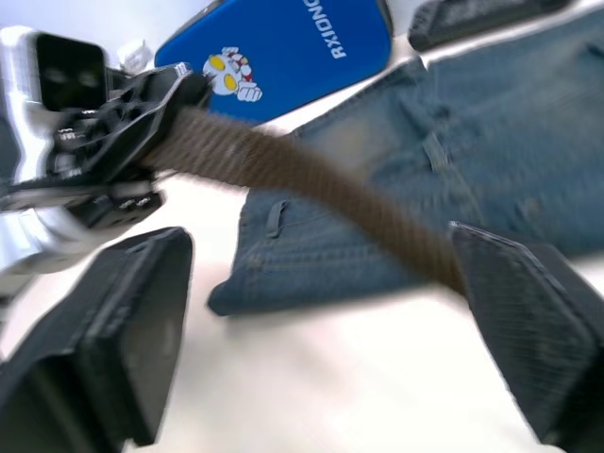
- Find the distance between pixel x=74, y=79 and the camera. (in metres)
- I'd estimate 0.203 metres.
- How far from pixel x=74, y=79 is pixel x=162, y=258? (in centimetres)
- I get 18.4 centimetres.
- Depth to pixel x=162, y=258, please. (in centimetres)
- 7.4 centimetres.
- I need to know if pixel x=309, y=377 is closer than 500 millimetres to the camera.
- Yes.
